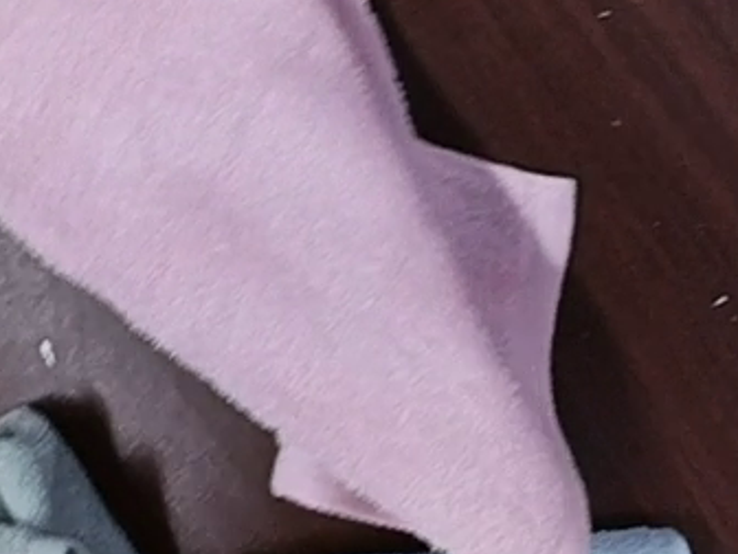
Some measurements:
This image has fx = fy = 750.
Prompt: 50 cm — is pixel (534,238) closer than that to the camera?
(A) No
(B) Yes
Response: B

Prompt: Is pixel (580,330) at a shallower depth than pixel (381,181)?
(A) No
(B) Yes
Response: A

Prompt: Estimate how far from the lens pixel (732,115) is.
(A) 14 cm
(B) 63 cm
(C) 23 cm
(D) 38 cm
Response: C

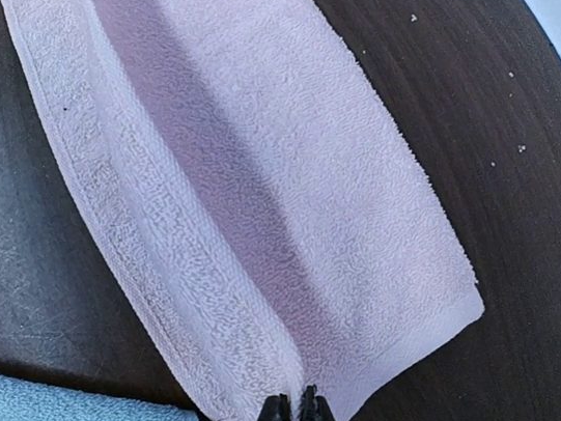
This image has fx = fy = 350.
Prompt: 20 cm — is pixel (134,32) closer than that to the camera?
(A) No
(B) Yes
Response: B

Prompt: Is pixel (78,325) at a shallower depth than pixel (278,23)?
(A) No
(B) Yes
Response: B

Prompt: Estimate how far from the lens pixel (396,273) is.
(A) 16 cm
(B) 29 cm
(C) 9 cm
(D) 53 cm
Response: A

